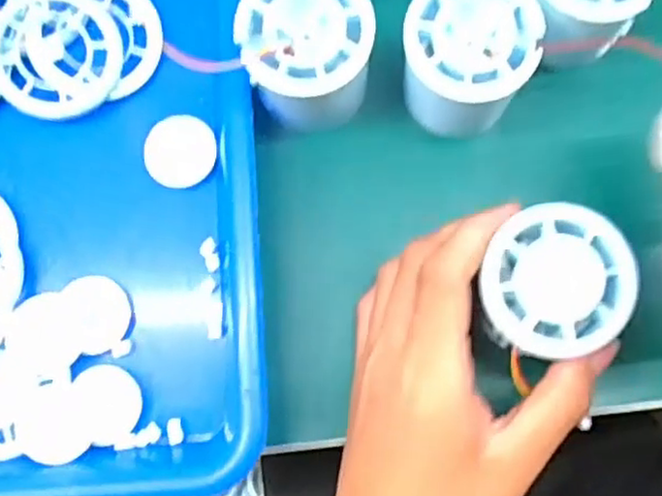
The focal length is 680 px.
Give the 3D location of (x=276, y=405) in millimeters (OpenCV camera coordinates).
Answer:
(-24, 69, 298)

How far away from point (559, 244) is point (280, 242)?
12.9cm

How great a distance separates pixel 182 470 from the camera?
297mm

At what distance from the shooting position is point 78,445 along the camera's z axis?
11.50 inches

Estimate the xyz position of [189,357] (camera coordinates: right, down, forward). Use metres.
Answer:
(-0.062, 0.049, 0.303)

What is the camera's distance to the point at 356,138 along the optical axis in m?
0.34

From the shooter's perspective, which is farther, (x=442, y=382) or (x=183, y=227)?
(x=183, y=227)

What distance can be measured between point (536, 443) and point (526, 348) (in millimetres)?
35

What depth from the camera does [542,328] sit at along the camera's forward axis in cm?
24.8

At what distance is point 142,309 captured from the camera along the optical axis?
0.31 meters

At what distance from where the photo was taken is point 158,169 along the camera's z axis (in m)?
0.31

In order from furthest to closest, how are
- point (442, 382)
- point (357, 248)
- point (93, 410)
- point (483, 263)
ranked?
point (357, 248) > point (93, 410) > point (483, 263) > point (442, 382)

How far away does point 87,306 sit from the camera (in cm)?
30.1

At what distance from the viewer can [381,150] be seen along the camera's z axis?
0.34 metres

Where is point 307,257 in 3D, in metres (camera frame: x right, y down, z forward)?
(-0.011, 0.005, 0.326)

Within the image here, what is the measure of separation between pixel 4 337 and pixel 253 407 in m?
0.11

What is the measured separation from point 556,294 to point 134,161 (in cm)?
19.5

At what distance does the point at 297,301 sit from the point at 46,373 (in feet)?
0.37

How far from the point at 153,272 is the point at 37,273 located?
0.05 meters

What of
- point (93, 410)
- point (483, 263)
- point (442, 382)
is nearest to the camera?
point (442, 382)

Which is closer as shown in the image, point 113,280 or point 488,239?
point 488,239

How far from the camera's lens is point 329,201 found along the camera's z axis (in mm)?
334

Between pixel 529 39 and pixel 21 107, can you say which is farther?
pixel 21 107
